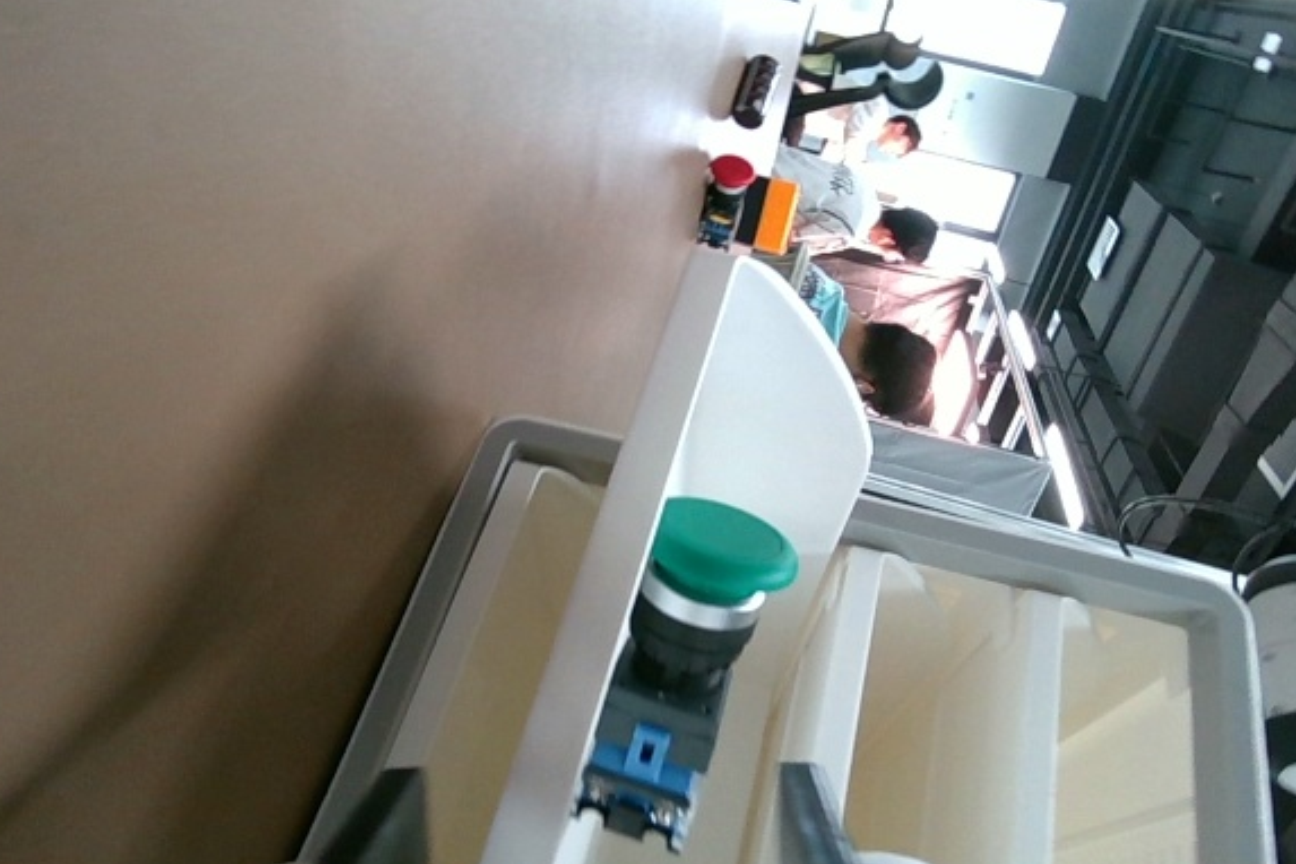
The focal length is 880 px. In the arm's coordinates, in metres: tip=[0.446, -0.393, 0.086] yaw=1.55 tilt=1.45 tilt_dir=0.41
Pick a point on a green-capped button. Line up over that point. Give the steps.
Green-capped button: pixel (715, 553)
Spot straight below the gripper: (150, 664)
Gap right in the picture ~ 0.058 m
Gap up in the picture ~ -0.019 m (as if seen from straight overhead; perspective puts the point's pixel above the landing spot)
Picture right, in the arm's axes = (cos(yaw), sin(yaw)) = (cos(1.55), sin(1.55)) = (0.021, 1.000)
Picture up, in the arm's axes = (-sin(yaw), cos(yaw)) = (-1.000, 0.021)
Move = gap right * picture right + gap up * picture up = 0.058 * (0.021, 1.000) + (-0.019) * (-1.000, 0.021) = (0.020, 0.058) m
Target = tip + move = (0.446, -0.393) + (0.020, 0.058) = (0.466, -0.335) m
Distance to move = sqrt(0.020**2 + 0.058**2) = 0.061 m
Lined up before moving (within 0.02 m)? 0.061 >= 0.02, so no
